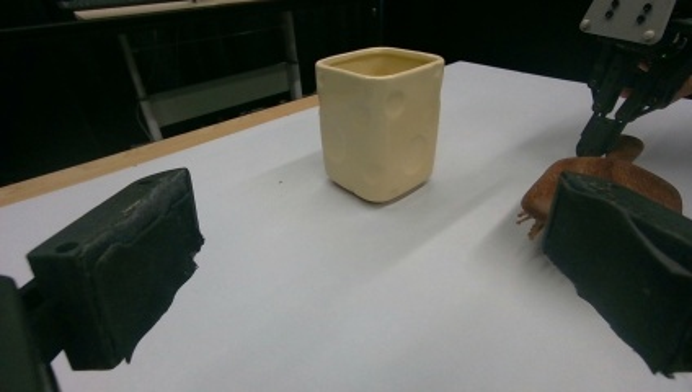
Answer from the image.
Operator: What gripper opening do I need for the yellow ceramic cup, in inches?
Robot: About 3.8 in.
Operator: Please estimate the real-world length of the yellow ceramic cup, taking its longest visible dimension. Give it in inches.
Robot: About 5.4 in.
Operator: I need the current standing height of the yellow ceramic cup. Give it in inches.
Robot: About 4.3 in.
